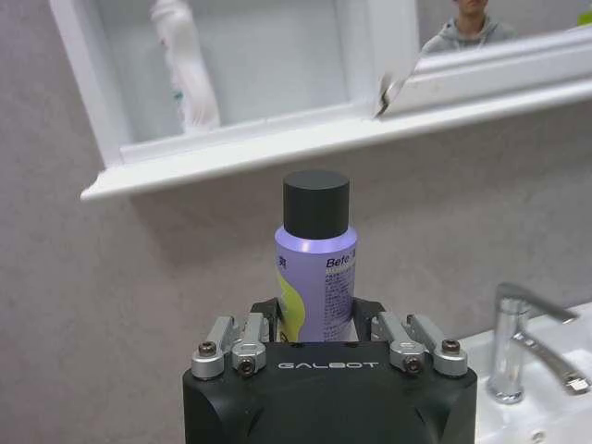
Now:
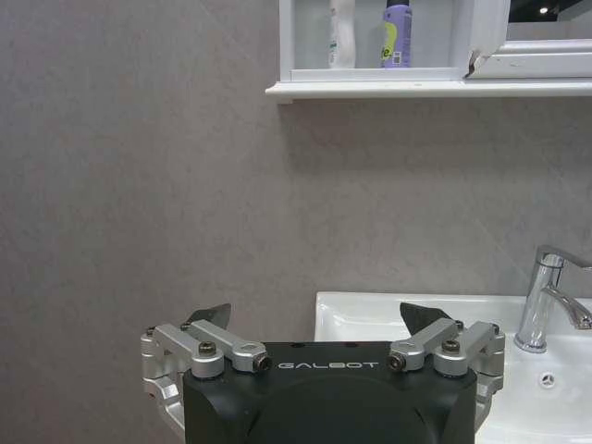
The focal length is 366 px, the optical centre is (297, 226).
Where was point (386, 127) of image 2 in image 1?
[284, 182]
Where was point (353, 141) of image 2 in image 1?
[245, 209]
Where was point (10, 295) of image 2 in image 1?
out of view
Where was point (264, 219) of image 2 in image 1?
[150, 338]
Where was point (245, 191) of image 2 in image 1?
[111, 310]
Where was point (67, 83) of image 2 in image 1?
out of view
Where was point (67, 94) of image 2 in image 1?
out of view
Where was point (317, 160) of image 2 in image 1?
[203, 245]
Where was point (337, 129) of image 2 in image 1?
[218, 199]
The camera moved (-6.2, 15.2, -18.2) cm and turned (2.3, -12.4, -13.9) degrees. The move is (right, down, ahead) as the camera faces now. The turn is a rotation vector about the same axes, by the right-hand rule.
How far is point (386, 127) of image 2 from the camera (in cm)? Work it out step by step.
In image 1: (284, 182)
Lens distortion: small
Without the rotation = (284, 182) rotated by (-2.3, 12.4, 13.9) degrees = (372, 204)
Disparity in y = 204 - 127 = 77 px
Pixels from centre = 204 - 226 = -22 px
Depth = (focal length × move down - pixels from centre × move ahead) / disparity = (366 × 15.2 - (-22) × (-18.2)) / 77 = (5563.2 - 400.4) / 77 = 5162.8 / 77 = 67.0 cm
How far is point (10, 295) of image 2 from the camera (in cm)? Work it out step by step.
In image 1: out of view, so can't triangulate
Depth ≈ 81.5 cm
